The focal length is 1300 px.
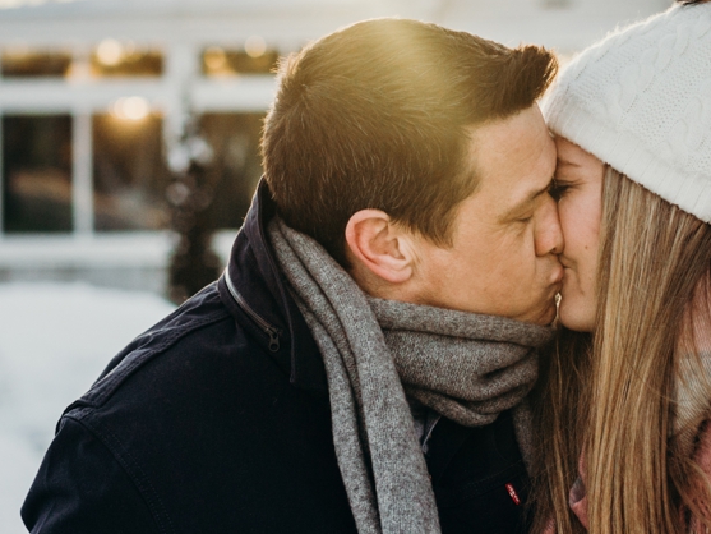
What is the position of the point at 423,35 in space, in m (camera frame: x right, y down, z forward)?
(0.09, -0.33, 1.84)

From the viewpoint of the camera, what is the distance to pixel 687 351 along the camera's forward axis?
183 cm

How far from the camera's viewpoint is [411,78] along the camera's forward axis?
1.83 m

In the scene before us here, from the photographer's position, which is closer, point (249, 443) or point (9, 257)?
point (249, 443)

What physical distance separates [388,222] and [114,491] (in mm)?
517

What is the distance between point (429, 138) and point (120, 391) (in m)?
0.53

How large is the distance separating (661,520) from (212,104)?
48.6 ft

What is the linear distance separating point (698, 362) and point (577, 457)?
244mm

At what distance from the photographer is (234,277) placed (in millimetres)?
1935

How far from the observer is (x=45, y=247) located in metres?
17.0

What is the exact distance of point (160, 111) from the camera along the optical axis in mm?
16667

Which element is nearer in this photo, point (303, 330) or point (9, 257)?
point (303, 330)

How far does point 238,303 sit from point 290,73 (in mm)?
339

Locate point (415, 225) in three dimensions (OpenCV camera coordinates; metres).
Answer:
(0.09, -0.06, 1.91)

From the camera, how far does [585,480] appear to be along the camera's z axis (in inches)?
73.1

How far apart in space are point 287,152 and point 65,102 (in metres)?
15.5

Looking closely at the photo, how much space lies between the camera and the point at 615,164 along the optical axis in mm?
1834

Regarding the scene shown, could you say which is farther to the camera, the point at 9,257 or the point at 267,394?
the point at 9,257

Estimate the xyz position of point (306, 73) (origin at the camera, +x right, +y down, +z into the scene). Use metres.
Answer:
(-0.07, -0.27, 1.88)

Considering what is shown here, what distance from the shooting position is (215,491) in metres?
1.78

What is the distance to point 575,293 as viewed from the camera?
1.98 meters
